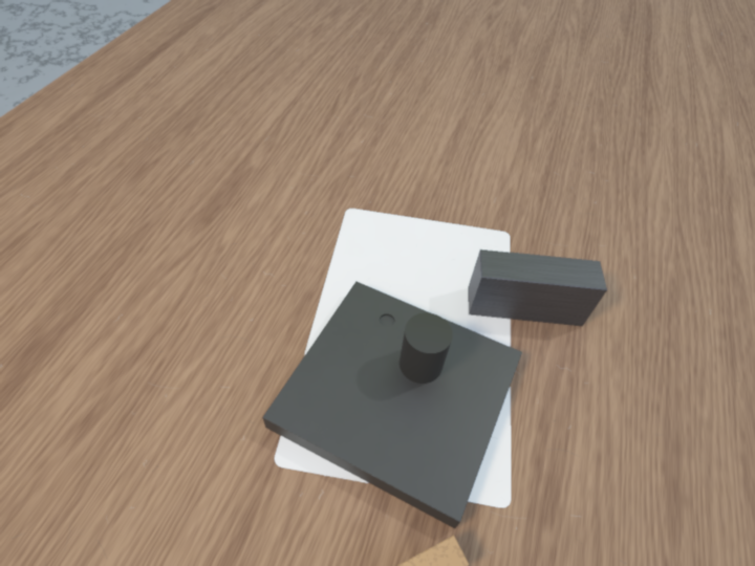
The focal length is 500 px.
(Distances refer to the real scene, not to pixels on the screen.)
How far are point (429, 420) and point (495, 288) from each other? 15 cm
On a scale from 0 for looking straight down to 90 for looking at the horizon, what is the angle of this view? 38°
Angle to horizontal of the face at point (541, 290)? 90°
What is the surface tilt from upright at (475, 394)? 90°
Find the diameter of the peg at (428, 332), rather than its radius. 4 cm
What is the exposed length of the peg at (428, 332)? 6 cm
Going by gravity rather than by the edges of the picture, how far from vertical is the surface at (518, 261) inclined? 90°
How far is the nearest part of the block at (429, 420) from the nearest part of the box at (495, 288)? 3 cm
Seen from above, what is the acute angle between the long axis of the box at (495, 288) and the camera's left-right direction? 5°
